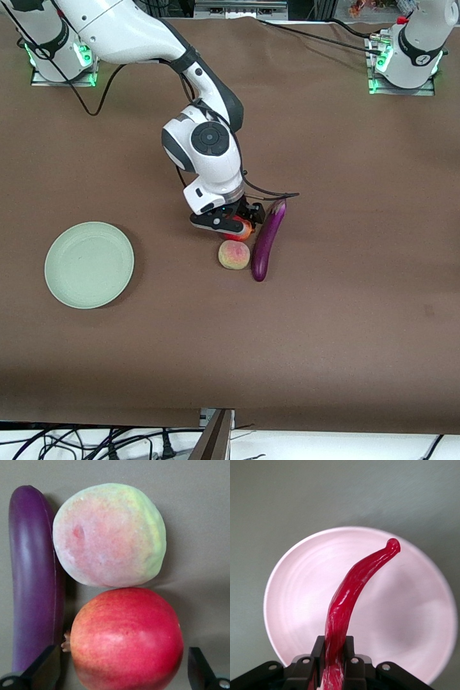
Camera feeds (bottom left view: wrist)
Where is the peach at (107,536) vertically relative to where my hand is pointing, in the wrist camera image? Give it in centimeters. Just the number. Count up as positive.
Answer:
+8.3
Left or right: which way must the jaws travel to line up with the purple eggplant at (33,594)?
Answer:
left
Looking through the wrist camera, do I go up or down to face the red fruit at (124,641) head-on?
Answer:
up
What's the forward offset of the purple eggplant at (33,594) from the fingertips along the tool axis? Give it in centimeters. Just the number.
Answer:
1.4
